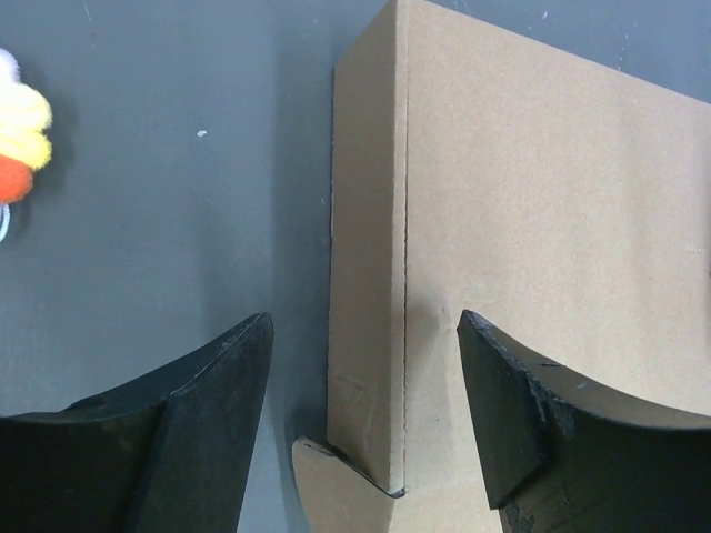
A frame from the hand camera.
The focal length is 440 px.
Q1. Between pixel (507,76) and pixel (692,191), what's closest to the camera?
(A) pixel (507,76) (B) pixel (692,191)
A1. A

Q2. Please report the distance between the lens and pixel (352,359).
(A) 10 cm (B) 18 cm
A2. B

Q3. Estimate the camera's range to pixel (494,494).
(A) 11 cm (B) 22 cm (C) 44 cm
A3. A

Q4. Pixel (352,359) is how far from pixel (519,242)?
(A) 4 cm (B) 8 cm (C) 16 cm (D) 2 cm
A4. B

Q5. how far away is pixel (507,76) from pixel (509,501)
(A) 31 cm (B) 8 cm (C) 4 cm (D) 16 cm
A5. D

